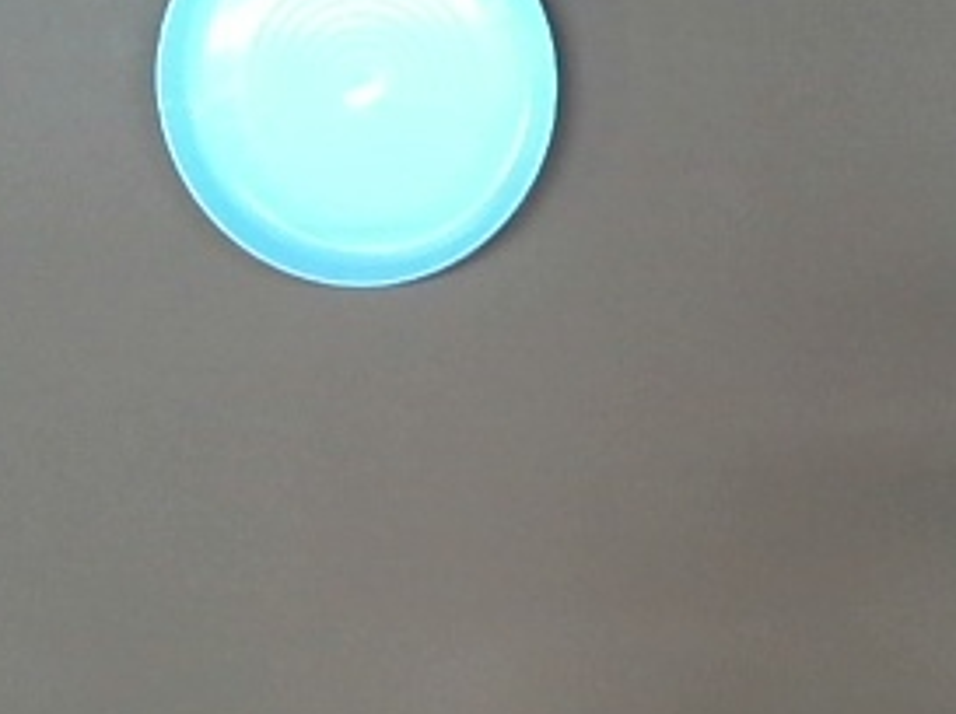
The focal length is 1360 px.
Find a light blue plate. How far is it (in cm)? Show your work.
Pixel: (351, 61)
Opposite edges: (159, 80), (555, 80)
Span in pixels = 555 - 159 = 396 px
Actual span ≈ 18.2 cm
Distance = focal length × actual span / span in pixels = 1360 × 18.2 / 396 = 62.5 cm
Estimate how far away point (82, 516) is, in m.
0.680
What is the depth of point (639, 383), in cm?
65.7
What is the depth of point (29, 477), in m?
0.678
